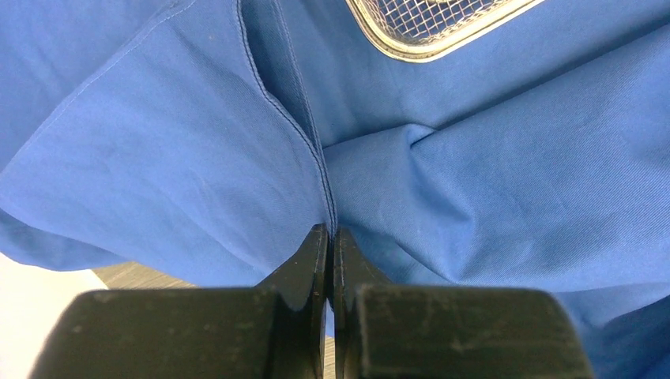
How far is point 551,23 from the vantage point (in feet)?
0.59

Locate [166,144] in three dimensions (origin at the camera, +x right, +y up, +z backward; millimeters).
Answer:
(-114, 32, -230)

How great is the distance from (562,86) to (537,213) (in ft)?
0.22

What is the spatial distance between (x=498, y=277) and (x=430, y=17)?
154 mm

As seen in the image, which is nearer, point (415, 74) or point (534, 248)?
point (534, 248)

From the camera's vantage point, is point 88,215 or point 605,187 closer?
point 605,187

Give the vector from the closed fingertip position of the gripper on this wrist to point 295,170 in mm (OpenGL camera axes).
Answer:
(-18, 29, -29)

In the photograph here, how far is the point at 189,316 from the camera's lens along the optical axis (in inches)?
1.27

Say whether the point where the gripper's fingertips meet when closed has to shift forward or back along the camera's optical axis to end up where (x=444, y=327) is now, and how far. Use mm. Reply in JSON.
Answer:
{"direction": "back", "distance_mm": 118}

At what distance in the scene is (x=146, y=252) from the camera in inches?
11.64

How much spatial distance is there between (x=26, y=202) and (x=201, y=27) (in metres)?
0.27

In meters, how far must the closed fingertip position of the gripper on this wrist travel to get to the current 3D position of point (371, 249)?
0.07

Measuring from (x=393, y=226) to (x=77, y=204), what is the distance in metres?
0.28

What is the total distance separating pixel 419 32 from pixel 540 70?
7.1 cm

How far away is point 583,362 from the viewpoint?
0.03 meters

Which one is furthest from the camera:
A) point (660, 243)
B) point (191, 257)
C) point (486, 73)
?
point (191, 257)

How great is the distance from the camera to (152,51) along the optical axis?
0.655ft

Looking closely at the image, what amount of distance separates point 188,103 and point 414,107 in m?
0.14

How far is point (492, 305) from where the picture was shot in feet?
0.11

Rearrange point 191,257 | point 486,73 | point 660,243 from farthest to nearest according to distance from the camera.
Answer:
point 191,257 > point 486,73 > point 660,243

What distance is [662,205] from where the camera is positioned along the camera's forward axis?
0.15 meters

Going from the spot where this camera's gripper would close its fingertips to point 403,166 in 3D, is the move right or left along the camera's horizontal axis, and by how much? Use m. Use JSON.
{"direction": "right", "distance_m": 0.043}

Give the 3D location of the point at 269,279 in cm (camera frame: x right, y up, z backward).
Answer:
(-1.7, -2.3, -8.8)

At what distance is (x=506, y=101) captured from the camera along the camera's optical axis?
0.20 m

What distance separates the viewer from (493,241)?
0.20 metres

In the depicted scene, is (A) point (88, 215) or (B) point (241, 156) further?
(A) point (88, 215)

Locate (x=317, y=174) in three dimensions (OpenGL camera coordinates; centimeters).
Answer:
(-0.8, 0.8, -15.8)
